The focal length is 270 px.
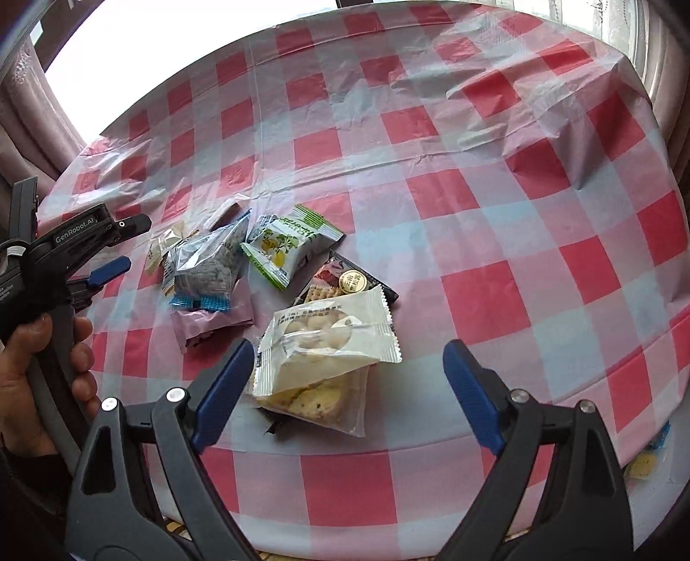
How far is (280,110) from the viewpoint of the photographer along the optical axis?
0.32 m

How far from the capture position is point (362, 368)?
14.2cm

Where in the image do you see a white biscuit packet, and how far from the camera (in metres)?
(330, 341), 0.134 metres

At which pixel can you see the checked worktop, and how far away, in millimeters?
(496, 225), 198 millimeters

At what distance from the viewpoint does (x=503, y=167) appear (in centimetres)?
22.8

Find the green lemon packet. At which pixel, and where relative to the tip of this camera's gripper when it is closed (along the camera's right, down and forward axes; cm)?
[289, 244], offset (-4.7, -5.5, 7.1)

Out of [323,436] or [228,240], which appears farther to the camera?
[228,240]

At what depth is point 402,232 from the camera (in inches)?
8.45

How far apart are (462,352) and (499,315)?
8.6 cm

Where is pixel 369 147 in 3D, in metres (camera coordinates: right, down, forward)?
(0.022, -0.135, 0.274)

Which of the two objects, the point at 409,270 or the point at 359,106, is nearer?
the point at 409,270

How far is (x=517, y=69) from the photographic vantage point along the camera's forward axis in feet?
0.62

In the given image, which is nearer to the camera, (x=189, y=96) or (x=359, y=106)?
(x=359, y=106)

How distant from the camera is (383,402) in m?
0.15

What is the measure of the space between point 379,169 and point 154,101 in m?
0.47

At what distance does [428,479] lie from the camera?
11.8cm

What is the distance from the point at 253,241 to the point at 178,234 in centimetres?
14.8

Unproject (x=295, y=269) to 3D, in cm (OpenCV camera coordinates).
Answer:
(-4.1, 0.1, 20.0)

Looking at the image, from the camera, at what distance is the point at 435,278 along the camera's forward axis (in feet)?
0.61

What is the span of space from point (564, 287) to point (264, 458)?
0.839 ft
